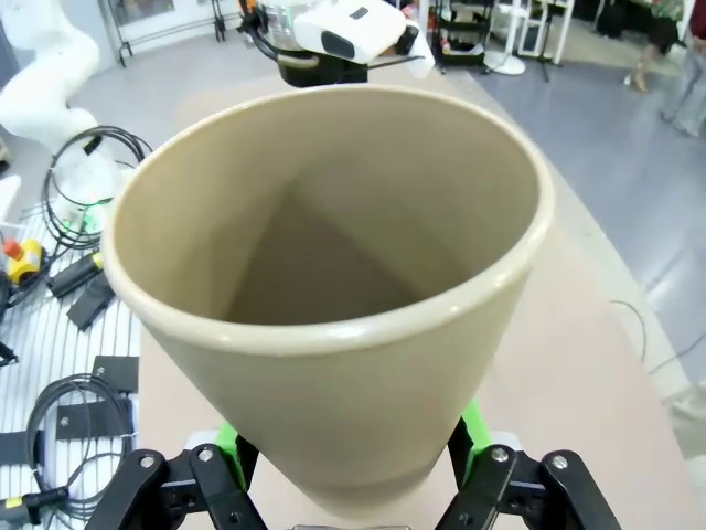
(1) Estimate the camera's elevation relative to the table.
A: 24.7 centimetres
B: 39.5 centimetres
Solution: B
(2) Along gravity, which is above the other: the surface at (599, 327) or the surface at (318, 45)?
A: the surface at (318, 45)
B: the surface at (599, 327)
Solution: A
